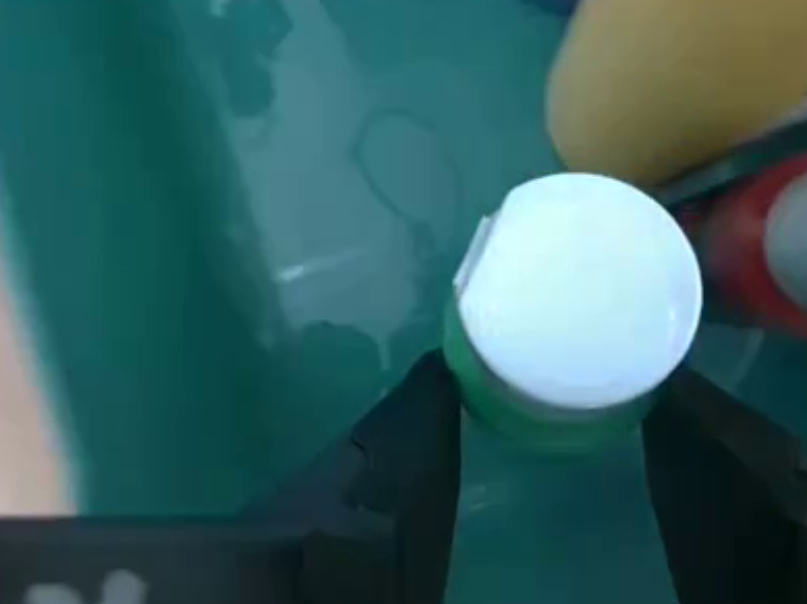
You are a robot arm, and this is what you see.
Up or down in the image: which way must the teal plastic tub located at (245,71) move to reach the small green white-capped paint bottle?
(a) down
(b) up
(a)
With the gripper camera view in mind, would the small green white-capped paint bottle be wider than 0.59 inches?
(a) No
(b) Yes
(b)
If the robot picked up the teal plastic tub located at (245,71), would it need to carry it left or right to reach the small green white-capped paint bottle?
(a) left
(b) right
(b)
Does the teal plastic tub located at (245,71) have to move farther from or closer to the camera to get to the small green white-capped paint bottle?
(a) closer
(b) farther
(a)
